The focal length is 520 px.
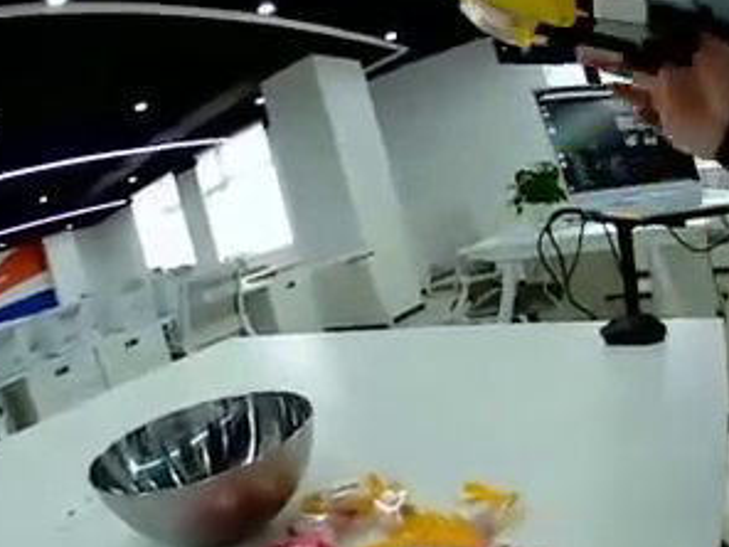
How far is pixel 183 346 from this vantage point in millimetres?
2790

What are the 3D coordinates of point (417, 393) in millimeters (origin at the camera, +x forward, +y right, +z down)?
(657, 70, 152)

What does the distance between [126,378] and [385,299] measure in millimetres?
2551

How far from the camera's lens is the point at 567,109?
953 mm

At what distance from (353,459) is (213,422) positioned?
0.483 feet

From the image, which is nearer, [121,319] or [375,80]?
[121,319]

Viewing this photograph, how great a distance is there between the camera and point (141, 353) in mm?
2516

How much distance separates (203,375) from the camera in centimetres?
103.4

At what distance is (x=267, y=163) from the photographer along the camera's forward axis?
557.2cm

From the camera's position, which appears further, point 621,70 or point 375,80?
point 375,80

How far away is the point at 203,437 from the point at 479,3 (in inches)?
16.93

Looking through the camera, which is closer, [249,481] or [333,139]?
[249,481]

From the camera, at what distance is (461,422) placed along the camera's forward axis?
53.6 cm

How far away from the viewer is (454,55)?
507.5 cm

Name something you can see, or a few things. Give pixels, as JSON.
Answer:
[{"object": "bowl", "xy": [203, 464]}]

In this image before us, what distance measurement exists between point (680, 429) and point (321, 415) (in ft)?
1.422

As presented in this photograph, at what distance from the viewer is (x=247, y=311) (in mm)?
3152

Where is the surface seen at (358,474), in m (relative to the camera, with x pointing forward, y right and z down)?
(0.467, -0.003, 0.189)
